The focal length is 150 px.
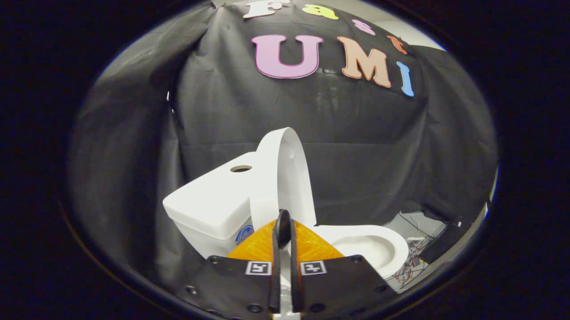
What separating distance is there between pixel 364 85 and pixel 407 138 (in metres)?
0.487

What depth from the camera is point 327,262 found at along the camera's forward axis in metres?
0.064

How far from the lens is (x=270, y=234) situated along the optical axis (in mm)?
108

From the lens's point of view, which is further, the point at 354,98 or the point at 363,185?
the point at 363,185

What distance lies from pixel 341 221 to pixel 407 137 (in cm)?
74.7

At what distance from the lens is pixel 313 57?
45.3 centimetres

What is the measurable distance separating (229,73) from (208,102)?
0.560 ft

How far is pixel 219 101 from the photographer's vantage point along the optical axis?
1.629 feet

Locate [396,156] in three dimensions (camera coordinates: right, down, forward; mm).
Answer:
(656, -65, 716)

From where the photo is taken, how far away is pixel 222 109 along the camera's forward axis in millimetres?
512

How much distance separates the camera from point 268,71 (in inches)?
18.97

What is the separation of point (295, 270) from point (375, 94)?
80.8 centimetres

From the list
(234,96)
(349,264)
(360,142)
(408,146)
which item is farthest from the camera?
(408,146)

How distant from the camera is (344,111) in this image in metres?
0.582

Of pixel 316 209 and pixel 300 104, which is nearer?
pixel 300 104

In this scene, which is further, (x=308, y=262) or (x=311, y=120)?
(x=311, y=120)

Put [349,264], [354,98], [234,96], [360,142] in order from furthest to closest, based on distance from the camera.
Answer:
1. [360,142]
2. [354,98]
3. [234,96]
4. [349,264]

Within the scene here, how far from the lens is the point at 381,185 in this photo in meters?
0.756

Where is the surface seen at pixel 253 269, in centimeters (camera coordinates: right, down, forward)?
(-2.0, 6.5, 5.9)

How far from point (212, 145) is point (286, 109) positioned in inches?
13.81

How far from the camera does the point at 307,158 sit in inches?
25.24

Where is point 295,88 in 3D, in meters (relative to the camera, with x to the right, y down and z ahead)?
(0.030, -0.370, 0.524)

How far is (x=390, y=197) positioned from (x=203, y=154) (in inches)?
44.03
